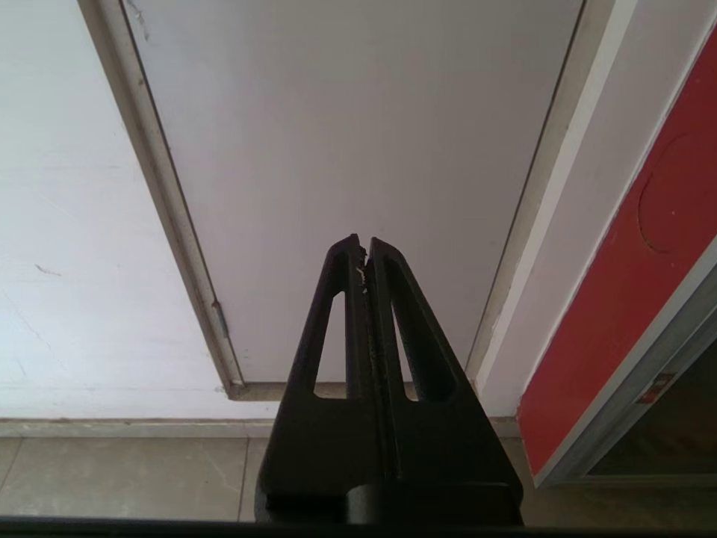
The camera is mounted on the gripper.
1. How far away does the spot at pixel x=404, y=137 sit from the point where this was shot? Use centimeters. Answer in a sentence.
Seen from the camera, the spot at pixel x=404, y=137 lies at a depth of 64.1 cm.
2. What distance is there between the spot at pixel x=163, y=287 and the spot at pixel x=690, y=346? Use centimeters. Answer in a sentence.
From the spot at pixel x=163, y=287 to the spot at pixel x=690, y=346 it is 76.3 cm.
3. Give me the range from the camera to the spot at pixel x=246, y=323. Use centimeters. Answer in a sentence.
In this image, the depth of the spot at pixel x=246, y=323 is roughly 92.4 cm.
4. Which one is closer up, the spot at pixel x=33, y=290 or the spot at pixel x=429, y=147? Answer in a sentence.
Between the spot at pixel x=429, y=147 and the spot at pixel x=33, y=290, the nearer to the camera turns out to be the spot at pixel x=429, y=147.
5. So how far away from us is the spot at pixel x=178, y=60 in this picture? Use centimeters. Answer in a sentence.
The picture puts the spot at pixel x=178, y=60 at a depth of 54.8 cm.
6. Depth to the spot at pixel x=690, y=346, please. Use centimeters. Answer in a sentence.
The z-distance from the camera to the spot at pixel x=690, y=346 is 63.6 cm.
